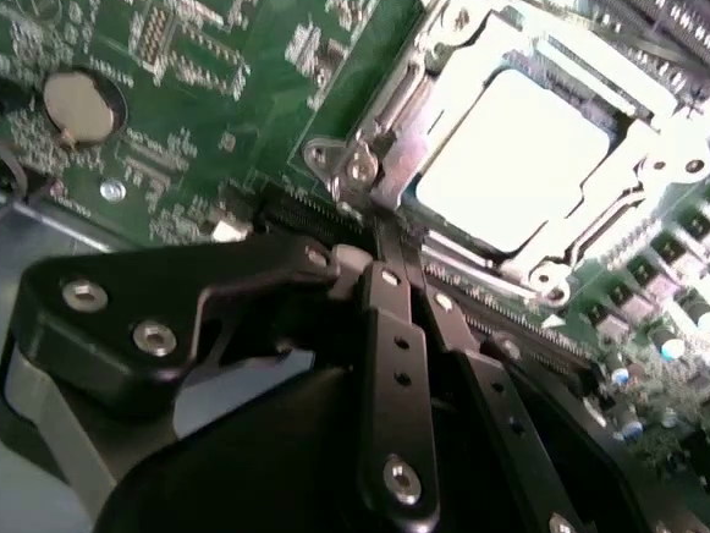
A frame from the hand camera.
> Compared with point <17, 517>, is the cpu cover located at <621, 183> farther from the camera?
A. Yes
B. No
B
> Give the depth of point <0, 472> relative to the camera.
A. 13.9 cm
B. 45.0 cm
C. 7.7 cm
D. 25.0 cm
D
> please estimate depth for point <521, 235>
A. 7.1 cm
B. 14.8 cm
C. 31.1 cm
B
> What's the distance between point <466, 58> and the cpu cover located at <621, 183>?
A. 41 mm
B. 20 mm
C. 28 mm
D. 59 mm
D
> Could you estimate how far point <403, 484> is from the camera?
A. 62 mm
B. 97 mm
A
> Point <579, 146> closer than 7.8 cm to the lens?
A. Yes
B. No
B
